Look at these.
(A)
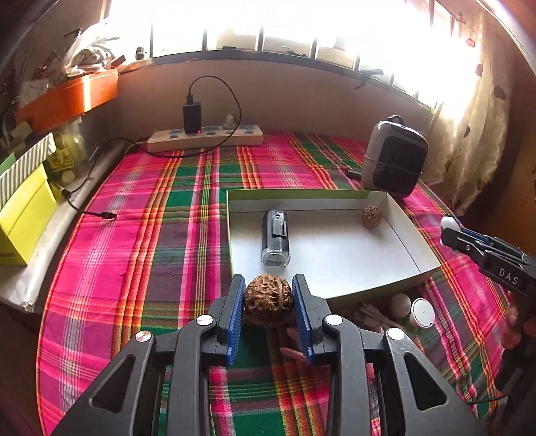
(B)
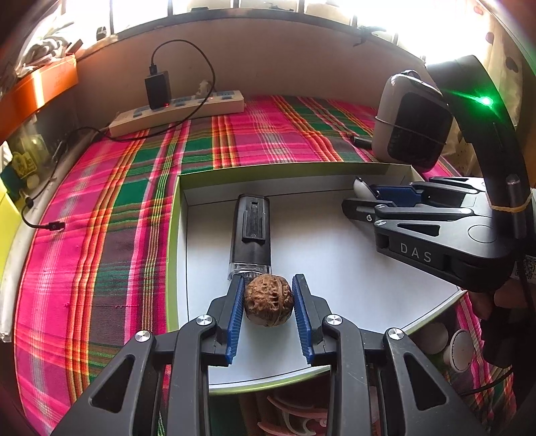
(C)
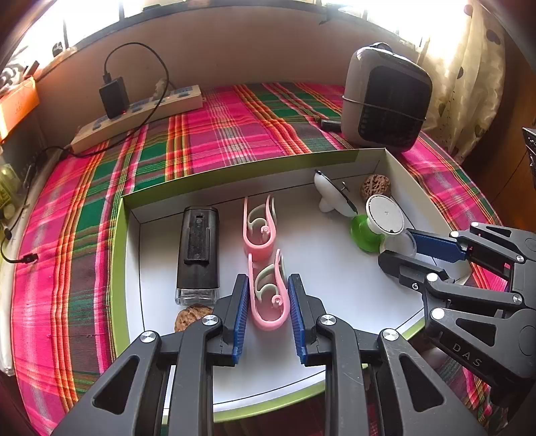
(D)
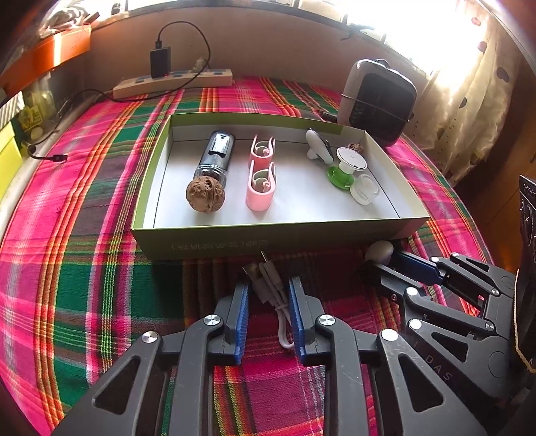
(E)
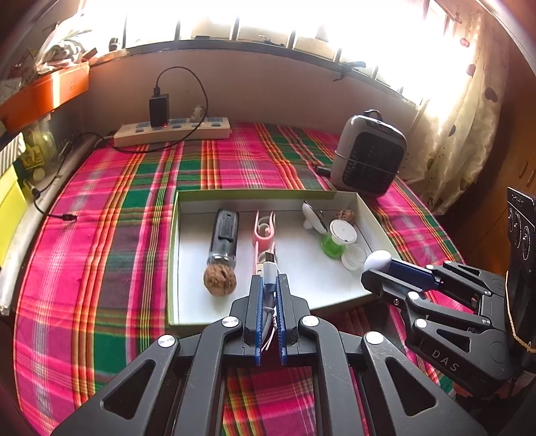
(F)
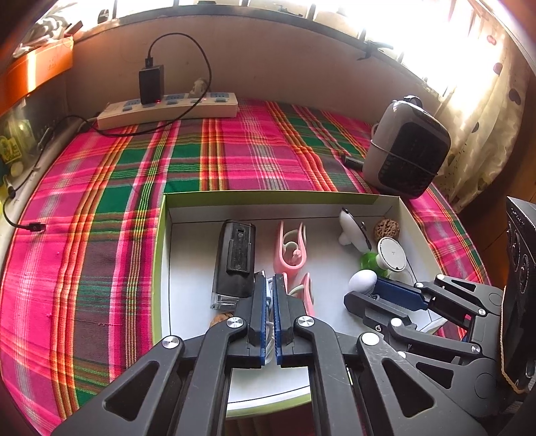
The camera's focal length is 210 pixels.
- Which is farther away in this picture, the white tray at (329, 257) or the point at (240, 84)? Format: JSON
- {"estimate": "point at (240, 84)"}
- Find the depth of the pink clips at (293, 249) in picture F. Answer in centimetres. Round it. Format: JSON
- {"estimate_cm": 16}
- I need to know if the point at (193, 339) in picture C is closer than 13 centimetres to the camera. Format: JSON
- {"estimate": true}
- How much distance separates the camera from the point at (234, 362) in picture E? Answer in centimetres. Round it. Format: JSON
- {"estimate_cm": 7}
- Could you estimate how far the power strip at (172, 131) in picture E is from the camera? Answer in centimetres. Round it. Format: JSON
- {"estimate_cm": 35}
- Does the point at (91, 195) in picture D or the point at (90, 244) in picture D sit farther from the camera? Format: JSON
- {"estimate": "point at (91, 195) in picture D"}
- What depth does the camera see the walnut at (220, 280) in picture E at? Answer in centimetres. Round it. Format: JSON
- {"estimate_cm": 16}
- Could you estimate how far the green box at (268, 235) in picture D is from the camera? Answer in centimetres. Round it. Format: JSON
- {"estimate_cm": 12}
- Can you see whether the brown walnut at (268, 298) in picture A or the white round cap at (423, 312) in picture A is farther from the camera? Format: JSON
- {"estimate": "white round cap"}
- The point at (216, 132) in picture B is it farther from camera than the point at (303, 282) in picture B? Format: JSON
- {"estimate": true}
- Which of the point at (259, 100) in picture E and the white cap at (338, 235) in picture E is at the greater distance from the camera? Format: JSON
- {"estimate": "point at (259, 100) in picture E"}
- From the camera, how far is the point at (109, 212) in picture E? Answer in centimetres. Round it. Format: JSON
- {"estimate_cm": 21}
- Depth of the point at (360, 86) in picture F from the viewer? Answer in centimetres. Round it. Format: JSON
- {"estimate_cm": 39}
